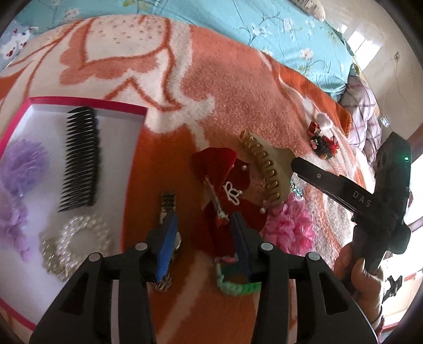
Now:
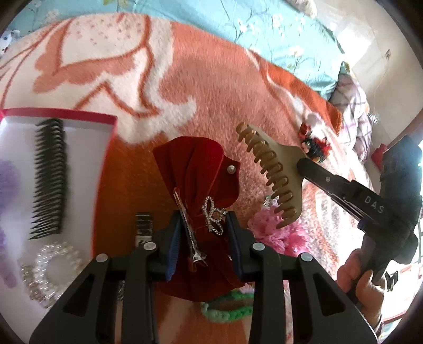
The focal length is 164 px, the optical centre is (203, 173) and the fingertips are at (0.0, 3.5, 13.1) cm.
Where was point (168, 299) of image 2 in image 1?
[186, 271]
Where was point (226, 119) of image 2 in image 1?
[241, 116]
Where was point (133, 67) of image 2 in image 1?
[156, 66]
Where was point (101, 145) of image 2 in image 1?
[133, 133]
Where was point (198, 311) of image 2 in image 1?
[214, 282]
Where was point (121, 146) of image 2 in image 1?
[148, 134]
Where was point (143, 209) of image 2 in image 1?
[169, 188]
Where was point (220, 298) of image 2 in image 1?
[234, 269]
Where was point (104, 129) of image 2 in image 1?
[135, 119]
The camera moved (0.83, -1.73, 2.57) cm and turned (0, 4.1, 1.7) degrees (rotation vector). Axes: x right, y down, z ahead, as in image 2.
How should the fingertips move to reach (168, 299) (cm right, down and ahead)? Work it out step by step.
Same point in image 1: (186, 271)
Lens distortion: too large to triangulate
Depth ≈ 12.0 cm
Right of the camera ≈ -3.4 cm
Down from the camera ≈ 12.2 cm
From the fingertips = (right, down, depth) − fingertips = (-3.4, 12.2, 12.0) − (0.0, 3.5, 13.1) = (-3.4, 8.7, -1.1) cm
Is that point where the fingertips would close? no
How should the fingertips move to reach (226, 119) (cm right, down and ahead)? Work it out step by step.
Same point in image 1: (241, 116)
Lens distortion: small
Without the rotation = (241, 116) rotated by (0, -4.1, -1.7) degrees = (227, 116)
Disparity in y = 116 − 119 = -3 px, too small to triangulate
Depth ≈ 24.5 cm
Right of the camera ≈ 3.6 cm
Down from the camera ≈ -8.4 cm
From the fingertips = (right, down, depth) − fingertips = (3.6, -8.4, 24.5) − (0.0, 3.5, 13.1) = (3.6, -11.9, 11.4) cm
Is that point where the fingertips would close? no
